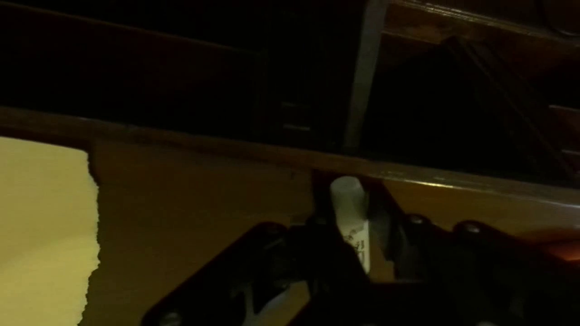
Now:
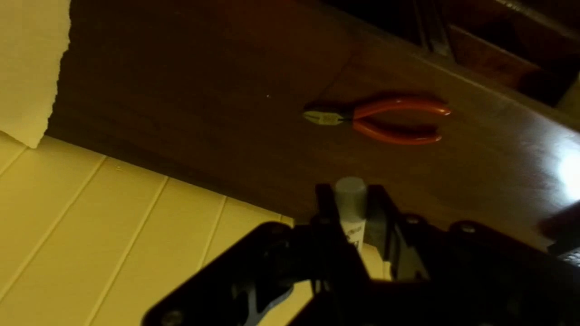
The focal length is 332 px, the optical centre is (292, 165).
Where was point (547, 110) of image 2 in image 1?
out of view
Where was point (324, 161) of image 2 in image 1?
hidden
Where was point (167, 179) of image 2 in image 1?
out of view
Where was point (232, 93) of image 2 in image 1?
hidden
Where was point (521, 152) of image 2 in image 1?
out of view
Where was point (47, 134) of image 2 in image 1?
out of view
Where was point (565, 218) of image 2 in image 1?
out of view
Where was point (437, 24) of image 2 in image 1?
[544, 113]
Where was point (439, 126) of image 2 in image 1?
out of view
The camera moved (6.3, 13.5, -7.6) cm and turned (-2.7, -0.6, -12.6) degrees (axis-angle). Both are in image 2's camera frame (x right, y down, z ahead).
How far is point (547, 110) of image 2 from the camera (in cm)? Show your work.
Match in image 1: out of view, so can't triangulate
Depth ≈ 28.1 cm
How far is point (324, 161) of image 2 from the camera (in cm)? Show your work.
Match in image 1: hidden, so can't triangulate
Depth ≈ 36.1 cm
